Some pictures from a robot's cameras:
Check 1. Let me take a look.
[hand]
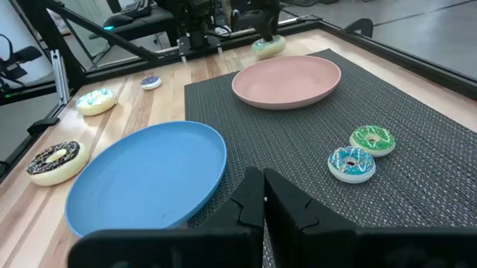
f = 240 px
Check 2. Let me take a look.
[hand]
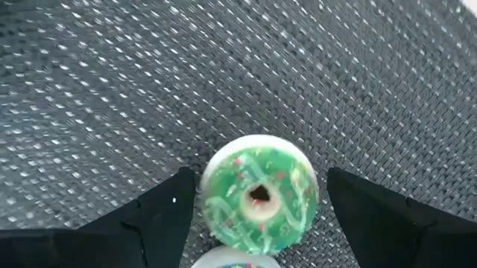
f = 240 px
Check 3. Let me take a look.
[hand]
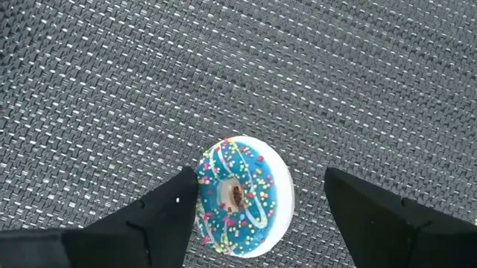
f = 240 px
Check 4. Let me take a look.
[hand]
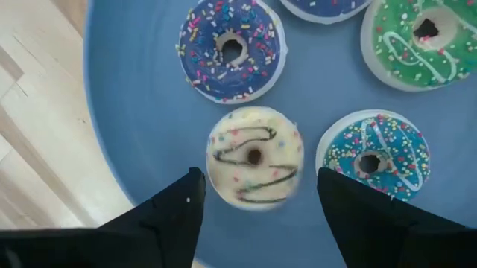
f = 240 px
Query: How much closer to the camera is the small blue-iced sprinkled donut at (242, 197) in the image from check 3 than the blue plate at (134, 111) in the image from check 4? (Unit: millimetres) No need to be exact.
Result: 21
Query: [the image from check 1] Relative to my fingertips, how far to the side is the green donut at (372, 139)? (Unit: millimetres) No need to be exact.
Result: right by 149
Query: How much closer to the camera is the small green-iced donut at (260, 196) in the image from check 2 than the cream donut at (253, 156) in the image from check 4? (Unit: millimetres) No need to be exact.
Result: 20
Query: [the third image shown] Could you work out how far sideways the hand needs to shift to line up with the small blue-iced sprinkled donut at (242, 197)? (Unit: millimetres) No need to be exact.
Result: left by 9
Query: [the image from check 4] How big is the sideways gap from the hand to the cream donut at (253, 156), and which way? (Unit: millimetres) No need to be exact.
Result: left by 3
